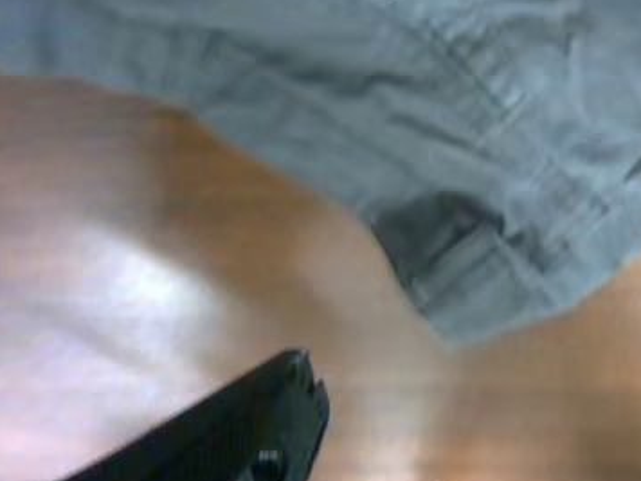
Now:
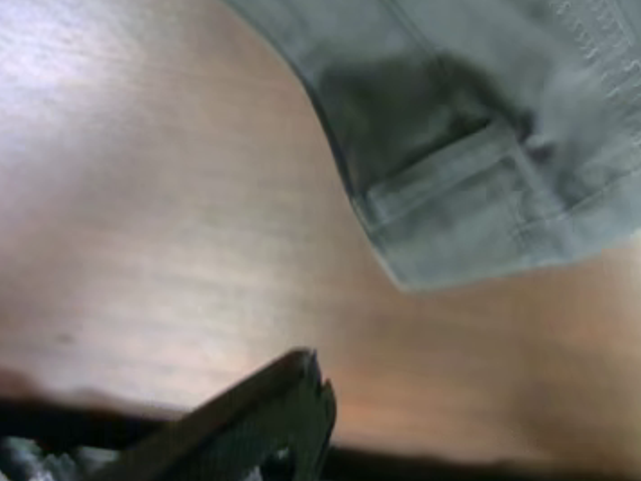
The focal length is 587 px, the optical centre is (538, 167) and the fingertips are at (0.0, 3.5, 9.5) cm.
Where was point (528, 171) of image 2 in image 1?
[509, 252]
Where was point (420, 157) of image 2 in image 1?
[439, 255]
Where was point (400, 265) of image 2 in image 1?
[441, 328]
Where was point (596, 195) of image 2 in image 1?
[559, 259]
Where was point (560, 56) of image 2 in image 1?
[507, 177]
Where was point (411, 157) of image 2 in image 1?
[434, 256]
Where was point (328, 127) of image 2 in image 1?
[386, 250]
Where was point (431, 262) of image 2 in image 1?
[460, 322]
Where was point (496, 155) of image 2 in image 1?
[485, 246]
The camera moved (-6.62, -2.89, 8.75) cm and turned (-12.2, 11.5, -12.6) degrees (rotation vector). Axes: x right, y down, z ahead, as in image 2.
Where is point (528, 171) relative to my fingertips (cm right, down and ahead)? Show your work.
Same point in image 1: (509, 252)
Lens distortion: small
With the camera's turn undone = (509, 252) rotated by (12.2, -11.5, 12.6) degrees = (385, 106)
Parallax in x = 385 − 528 = -143 px
Pixels from centre = 385 − 538 = -153 px
Depth = (focal length × move right − pixels from centre × move ahead) / parallax = (587 × (-6.62) − (-153) × 8.75) / (-143) = (-3885.94 − (-1338.75)) / (-143) = -2547.19 / (-143) = 17.8 cm
Right of the camera = (x − centre x) × depth / focal length = (528 − 538) × 17.8 / 587 = -0.3 cm
Down from the camera = (y − centre y) × depth / focal length = (171 − 167) × 17.8 / 587 = 0.1 cm
Offset = (right, down, depth) − fingertips = (-0.3, 0.1, 17.8) − (0.0, 3.5, 9.5) = (-0.3, -3.4, 8.3) cm
Is that point where the fingertips would close? no
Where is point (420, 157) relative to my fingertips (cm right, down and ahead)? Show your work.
Same point in image 1: (439, 255)
Lens distortion: small
With the camera's turn undone = (439, 255) rotated by (12.2, -11.5, 12.6) degrees = (309, 93)
Parallax in x = 309 − 420 = -111 px
Pixels from centre = 309 − 538 = -229 px
Depth = (focal length × move right − pixels from centre × move ahead) / parallax = (587 × (-6.62) − (-229) × 8.75) / (-111) = (-3885.94 − (-2003.75)) / (-111) = -1882.19 / (-111) = 17.0 cm
Right of the camera = (x − centre x) × depth / focal length = (420 − 538) × 17.0 / 587 = -3.4 cm
Down from the camera = (y − centre y) × depth / focal length = (157 − 167) × 17.0 / 587 = -0.3 cm
Offset = (right, down, depth) − fingertips = (-3.4, -0.3, 17.0) − (0.0, 3.5, 9.5) = (-3.4, -3.8, 7.5) cm
Is that point where the fingertips would close? no
